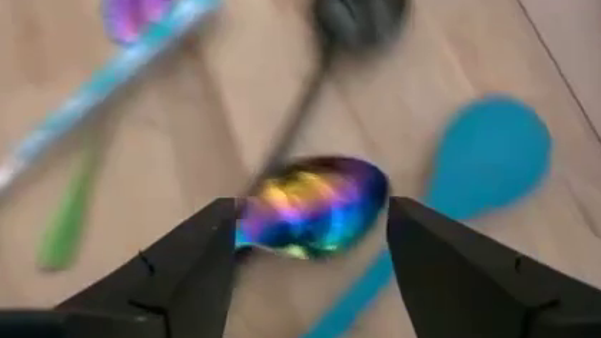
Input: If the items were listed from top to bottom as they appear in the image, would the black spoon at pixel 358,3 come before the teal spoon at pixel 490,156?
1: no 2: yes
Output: 2
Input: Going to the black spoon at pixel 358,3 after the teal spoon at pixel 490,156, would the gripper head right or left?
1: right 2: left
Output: 2
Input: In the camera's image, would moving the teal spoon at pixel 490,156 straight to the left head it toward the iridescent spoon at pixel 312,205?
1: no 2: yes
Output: 2
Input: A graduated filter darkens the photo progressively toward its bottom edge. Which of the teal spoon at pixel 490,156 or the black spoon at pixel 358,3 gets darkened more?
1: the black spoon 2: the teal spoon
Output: 2
